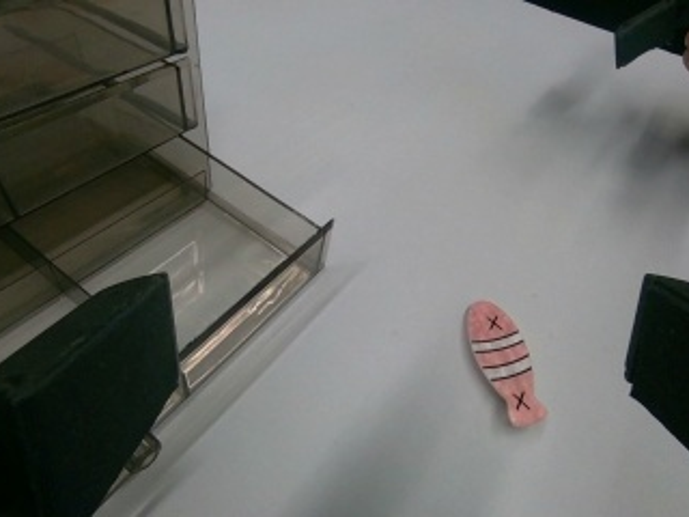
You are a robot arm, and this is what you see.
(1) Can you tell if the fish @ (502, 360) is more than 14 cm away from the camera? (Y/N)
Solution: Y
(2) distance camera the point at (261, 194)
Tell me briefly.
Solution: It's about 19.3 cm away.
(3) What's the camera's distance to the point at (511, 474)? Tell me briefly.
Solution: It's about 16.0 cm away.
(4) What's farther from the viewpoint: the point at (392, 164) or the point at (272, 238)? Tell me briefly.
Solution: The point at (392, 164), by depth.
(5) Between the fish @ (502, 360) and the point at (334, 350), how far is it? Tell me briefly.
Solution: Approximately 6.6 cm.
